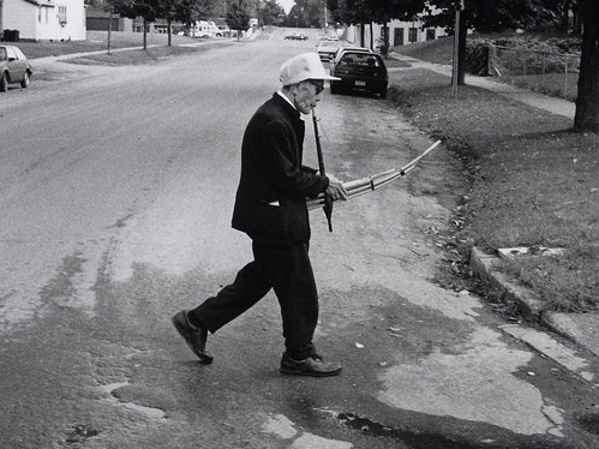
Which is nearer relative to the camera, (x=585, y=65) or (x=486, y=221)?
(x=486, y=221)

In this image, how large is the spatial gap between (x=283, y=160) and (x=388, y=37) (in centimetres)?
7157

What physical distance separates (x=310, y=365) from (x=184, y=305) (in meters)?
1.62

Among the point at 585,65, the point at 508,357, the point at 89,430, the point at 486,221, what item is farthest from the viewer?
the point at 585,65

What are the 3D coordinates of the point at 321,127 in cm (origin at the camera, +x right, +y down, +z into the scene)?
(44, -193, 1963)

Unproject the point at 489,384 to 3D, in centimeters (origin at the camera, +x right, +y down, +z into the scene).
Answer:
(112, 94, 581)

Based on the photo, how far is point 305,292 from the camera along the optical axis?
5.74 m

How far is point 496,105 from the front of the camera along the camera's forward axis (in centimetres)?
2417

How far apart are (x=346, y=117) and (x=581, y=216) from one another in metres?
13.6

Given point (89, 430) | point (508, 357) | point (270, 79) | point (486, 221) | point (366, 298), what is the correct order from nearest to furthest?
point (89, 430), point (508, 357), point (366, 298), point (486, 221), point (270, 79)

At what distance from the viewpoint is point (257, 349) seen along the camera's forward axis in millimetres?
6315

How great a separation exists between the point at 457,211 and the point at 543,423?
249 inches

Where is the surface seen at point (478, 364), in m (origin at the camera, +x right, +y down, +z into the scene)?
(1.12, 0.87, 6.15)

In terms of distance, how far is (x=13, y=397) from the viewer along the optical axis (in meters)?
5.35

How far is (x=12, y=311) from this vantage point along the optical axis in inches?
272

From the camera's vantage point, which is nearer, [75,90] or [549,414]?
[549,414]

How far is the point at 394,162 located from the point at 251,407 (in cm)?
1013

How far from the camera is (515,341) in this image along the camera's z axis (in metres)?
6.68

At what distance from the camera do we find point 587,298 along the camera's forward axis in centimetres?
728

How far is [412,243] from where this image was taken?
9.69 metres

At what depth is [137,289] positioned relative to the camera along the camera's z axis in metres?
7.52

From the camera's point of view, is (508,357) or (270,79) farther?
(270,79)

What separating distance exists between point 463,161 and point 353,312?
29.5ft
